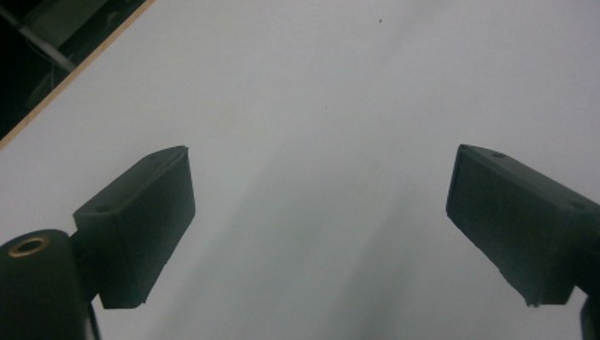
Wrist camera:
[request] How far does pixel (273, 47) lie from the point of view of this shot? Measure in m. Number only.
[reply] 0.256
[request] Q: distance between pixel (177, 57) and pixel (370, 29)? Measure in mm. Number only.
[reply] 176
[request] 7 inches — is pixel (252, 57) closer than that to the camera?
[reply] no
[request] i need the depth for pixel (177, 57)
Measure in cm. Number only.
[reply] 28.7
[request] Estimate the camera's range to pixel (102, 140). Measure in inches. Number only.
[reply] 10.1
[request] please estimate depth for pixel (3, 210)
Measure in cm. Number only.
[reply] 24.9
